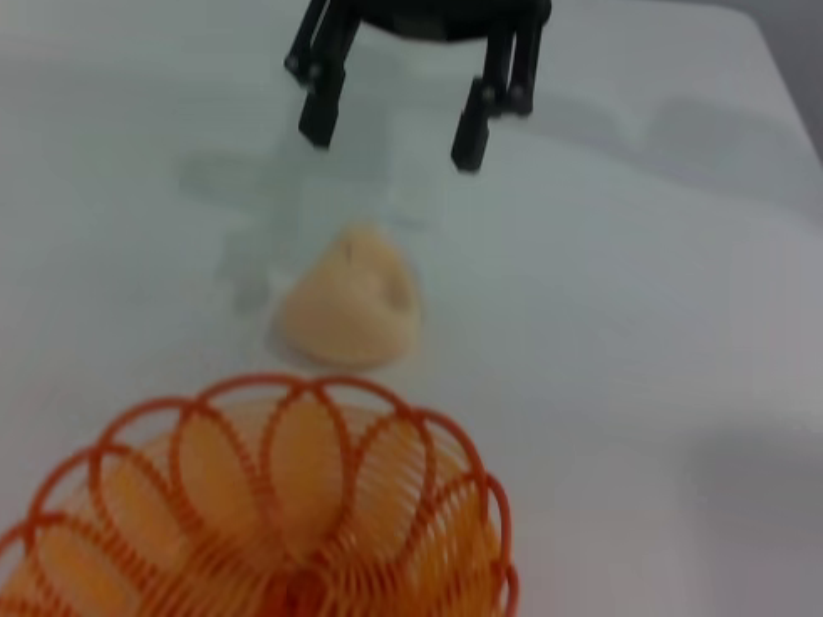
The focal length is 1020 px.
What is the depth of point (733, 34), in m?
0.755
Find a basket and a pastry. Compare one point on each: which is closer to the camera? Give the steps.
Basket: pixel (272, 518), depth ~ 32.3 cm
Pastry: pixel (352, 302), depth ~ 40.7 cm
Compare the depths: 32.3 < 40.7
Closer: basket
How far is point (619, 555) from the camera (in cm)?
33.9
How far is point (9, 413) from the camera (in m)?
0.386
